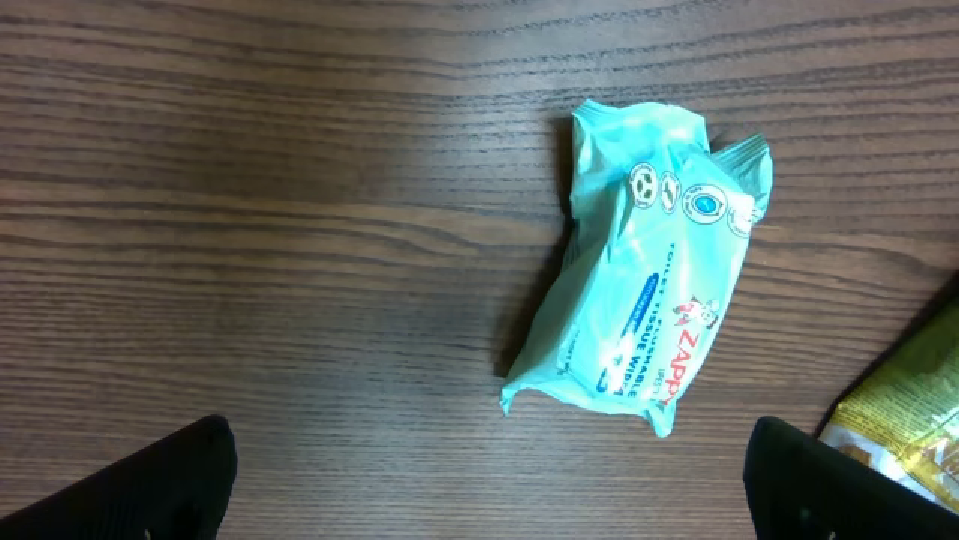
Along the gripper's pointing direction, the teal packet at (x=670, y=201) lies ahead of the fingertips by 81 mm.
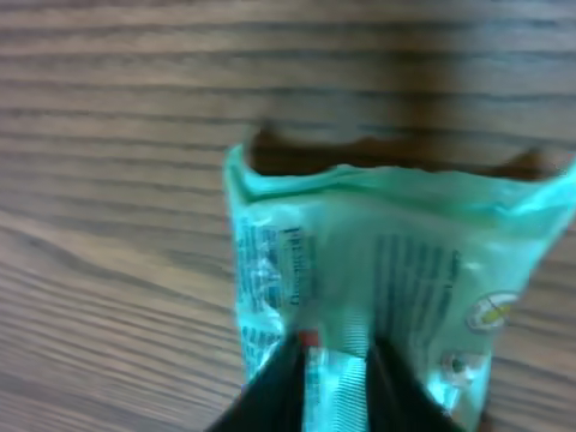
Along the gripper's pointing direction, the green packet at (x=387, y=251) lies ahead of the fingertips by 6 mm.
